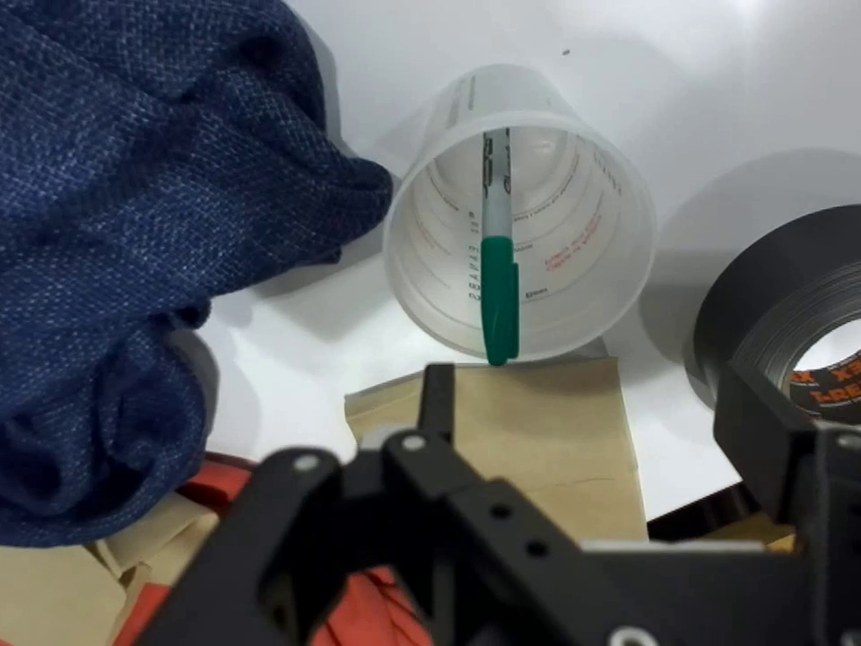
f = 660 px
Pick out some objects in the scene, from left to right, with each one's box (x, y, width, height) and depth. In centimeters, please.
1. brown cardboard piece: [345, 358, 302, 183], 41.7 cm
2. clear plastic cup: [384, 65, 273, 296], 27.0 cm
3. green marker: [481, 128, 38, 238], 24.9 cm

